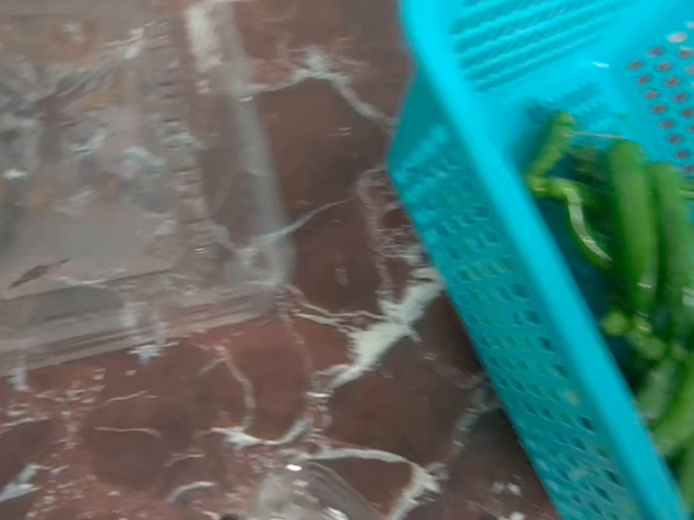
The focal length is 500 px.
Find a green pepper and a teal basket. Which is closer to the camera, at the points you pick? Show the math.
Green pepper: pixel (624, 154), depth ≈ 27.8 cm
Teal basket: pixel (629, 7), depth ≈ 31.4 cm
Compare the depths: 27.8 < 31.4
Closer: green pepper
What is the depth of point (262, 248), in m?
0.235
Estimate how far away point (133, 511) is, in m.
0.194
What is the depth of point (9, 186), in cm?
20.3
